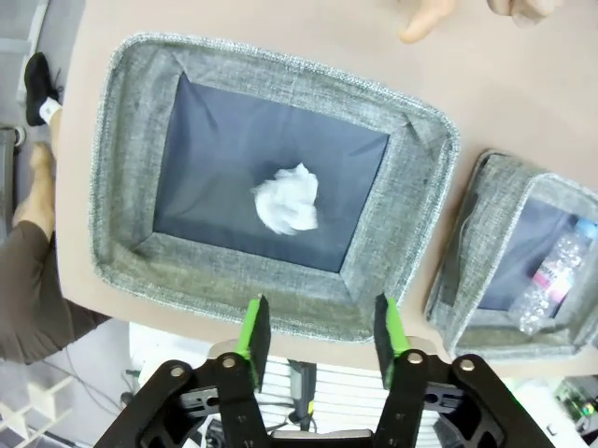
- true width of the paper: 2.3 inches
